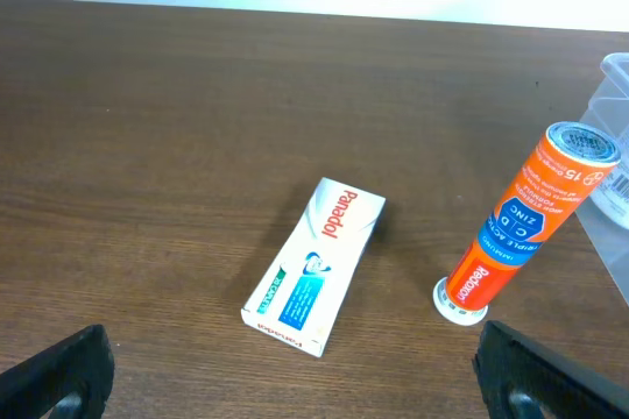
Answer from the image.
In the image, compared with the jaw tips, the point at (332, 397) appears lower.
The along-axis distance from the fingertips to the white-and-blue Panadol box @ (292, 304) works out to 10.0 cm.
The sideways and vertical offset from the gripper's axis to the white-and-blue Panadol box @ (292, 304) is 0.2 cm left and 7.1 cm down.
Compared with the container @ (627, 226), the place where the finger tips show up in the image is lower.
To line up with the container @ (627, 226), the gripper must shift right.
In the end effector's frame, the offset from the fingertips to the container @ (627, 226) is 22.8 cm right, 5.2 cm down and 15.7 cm forward.
